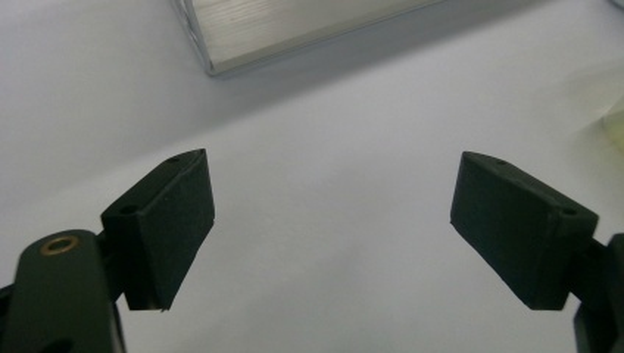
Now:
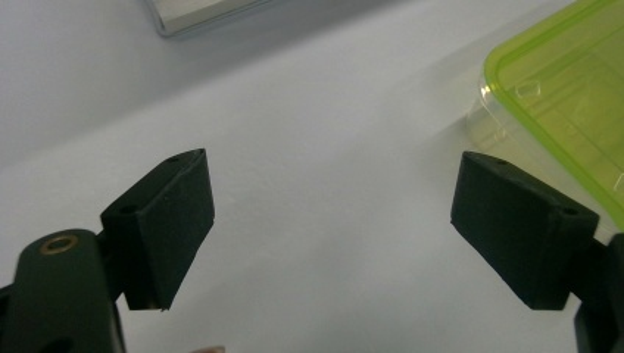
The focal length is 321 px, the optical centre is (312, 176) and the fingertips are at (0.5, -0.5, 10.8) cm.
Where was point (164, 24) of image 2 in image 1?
[213, 65]
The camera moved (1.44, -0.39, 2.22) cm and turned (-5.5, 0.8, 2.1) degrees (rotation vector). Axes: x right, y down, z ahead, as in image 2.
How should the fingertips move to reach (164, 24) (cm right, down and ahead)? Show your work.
In image 1: (213, 65)
Lens distortion: small
Without the rotation = (213, 65) rotated by (5.5, -0.8, -2.1) degrees = (199, 33)
Shift in x = 199 - 164 = 35 px
Pixels from centre = 199 - 312 = -113 px
Depth = (focal length * move right - pixels from centre * move ahead) / shift = (321 * 1.44 - (-113) * 2.22) / 35 = (462.24 - (-250.86)) / 35 = 713.1 / 35 = 20.4 cm
Right of the camera: about -9.5 cm
Down from the camera: about -9.8 cm
From the fingertips = (right, down, depth) - fingertips = (-9.5, -9.8, 20.4) - (0.5, -0.5, 10.8) = (-10.0, -9.3, 9.6) cm
Would closing now pinch that exact spot? no
